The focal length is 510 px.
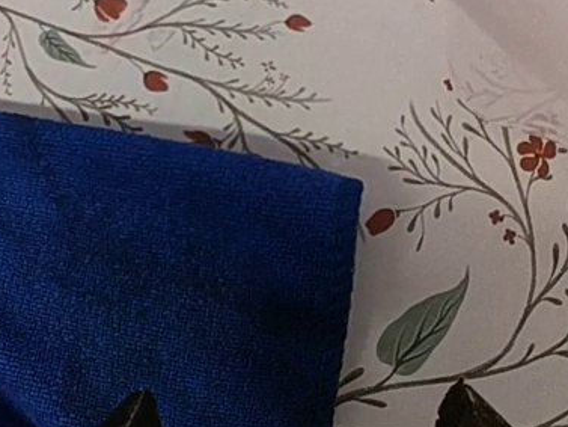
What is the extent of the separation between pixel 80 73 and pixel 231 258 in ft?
0.233

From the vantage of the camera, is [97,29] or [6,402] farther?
[97,29]

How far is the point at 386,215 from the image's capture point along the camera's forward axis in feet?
0.441

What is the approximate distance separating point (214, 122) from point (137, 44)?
34 millimetres

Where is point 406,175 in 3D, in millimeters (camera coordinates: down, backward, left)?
(-10, -136, -33)

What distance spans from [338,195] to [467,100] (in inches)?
1.91

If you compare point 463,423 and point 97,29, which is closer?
point 463,423

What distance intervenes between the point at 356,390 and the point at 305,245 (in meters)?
0.041

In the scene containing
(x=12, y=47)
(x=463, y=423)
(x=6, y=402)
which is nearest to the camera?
(x=463, y=423)

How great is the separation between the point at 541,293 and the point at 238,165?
0.091 metres

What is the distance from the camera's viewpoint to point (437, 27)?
0.461ft

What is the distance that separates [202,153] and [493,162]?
0.080 meters

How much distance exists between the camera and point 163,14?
14.2cm

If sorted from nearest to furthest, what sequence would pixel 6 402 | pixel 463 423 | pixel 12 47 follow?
pixel 463 423 < pixel 6 402 < pixel 12 47

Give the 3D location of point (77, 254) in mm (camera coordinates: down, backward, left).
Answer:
(12, -129, 55)

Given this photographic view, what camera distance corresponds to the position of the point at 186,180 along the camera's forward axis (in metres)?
0.129

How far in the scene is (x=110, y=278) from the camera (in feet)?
0.421

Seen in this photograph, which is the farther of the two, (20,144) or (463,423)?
(20,144)

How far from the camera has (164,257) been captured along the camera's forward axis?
0.422 ft

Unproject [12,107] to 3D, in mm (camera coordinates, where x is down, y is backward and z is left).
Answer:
(-30, -139, 83)

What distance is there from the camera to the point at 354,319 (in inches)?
5.18

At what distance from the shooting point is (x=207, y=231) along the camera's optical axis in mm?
128

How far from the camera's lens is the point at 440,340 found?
131 mm
